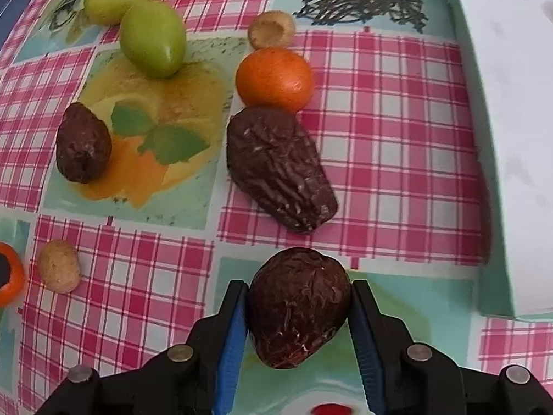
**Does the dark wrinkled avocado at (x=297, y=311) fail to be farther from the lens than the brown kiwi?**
yes

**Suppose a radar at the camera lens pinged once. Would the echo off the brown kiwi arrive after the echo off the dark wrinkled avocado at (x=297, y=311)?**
yes

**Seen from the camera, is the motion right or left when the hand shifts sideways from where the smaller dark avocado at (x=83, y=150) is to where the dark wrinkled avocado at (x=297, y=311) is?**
right

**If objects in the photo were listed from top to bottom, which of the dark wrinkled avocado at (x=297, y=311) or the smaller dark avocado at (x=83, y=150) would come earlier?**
the smaller dark avocado

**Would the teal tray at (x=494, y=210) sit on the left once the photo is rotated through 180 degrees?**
yes

